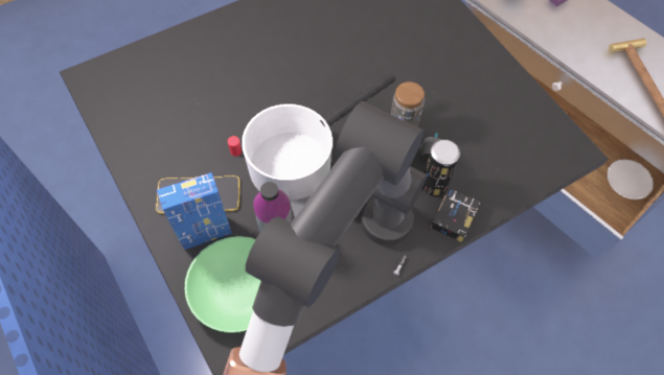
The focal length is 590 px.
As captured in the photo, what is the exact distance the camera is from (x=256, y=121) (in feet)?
3.830

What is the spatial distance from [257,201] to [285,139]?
0.829ft

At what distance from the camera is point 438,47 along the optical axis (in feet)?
4.507

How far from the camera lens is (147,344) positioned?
189.4 cm

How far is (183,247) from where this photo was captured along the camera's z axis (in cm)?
111.3

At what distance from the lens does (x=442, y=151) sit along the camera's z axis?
1079mm

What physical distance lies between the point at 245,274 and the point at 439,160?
0.415 m

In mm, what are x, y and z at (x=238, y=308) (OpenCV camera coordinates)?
(-167, 219, 1067)

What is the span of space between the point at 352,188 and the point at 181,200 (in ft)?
1.309

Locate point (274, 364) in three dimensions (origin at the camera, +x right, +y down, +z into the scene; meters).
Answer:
(-0.069, 0.213, 0.711)

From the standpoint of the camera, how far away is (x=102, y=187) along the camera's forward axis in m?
2.162

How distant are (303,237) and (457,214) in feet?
1.771

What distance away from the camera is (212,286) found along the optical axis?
1.086 metres

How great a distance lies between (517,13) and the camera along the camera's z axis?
1.861m

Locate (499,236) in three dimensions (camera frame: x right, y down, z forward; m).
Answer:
(0.597, 0.175, 2.091)

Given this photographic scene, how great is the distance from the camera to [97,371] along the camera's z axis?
1117 millimetres
